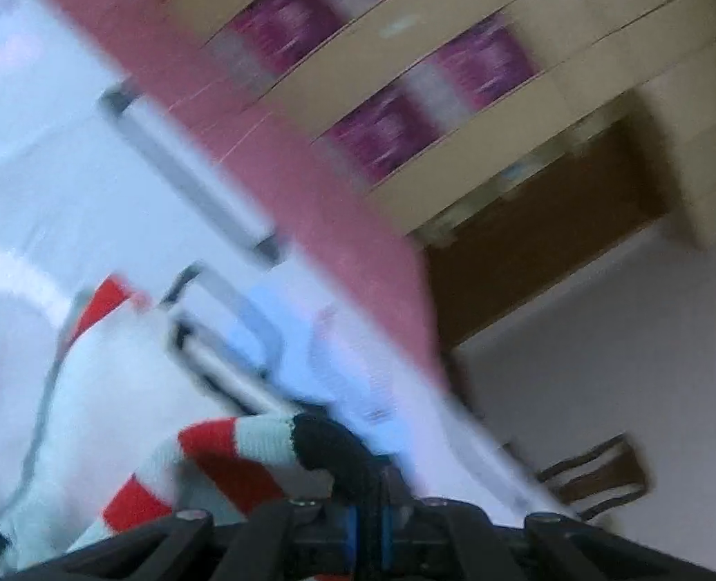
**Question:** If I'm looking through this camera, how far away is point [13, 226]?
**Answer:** Approx. 0.25m.

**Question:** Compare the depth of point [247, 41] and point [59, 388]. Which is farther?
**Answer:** Point [247, 41].

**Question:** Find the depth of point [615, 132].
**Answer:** Approx. 2.86m.

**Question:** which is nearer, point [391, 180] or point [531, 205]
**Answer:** Point [391, 180].

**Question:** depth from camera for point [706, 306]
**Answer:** Approx. 2.57m.

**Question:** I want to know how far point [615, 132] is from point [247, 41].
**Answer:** Approx. 2.24m.

